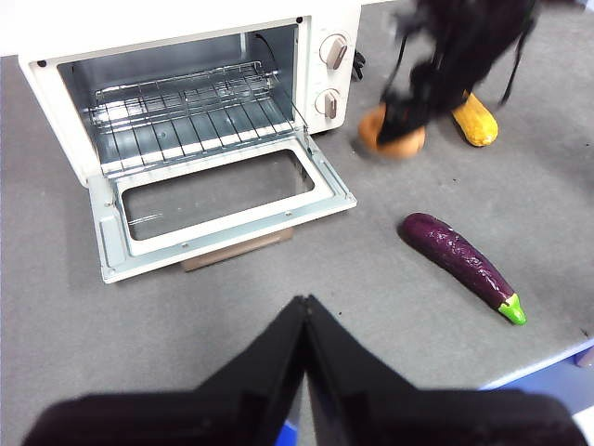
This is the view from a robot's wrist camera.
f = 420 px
jaw tip to the wooden block located at column 207, row 259 distance (meters)	0.38
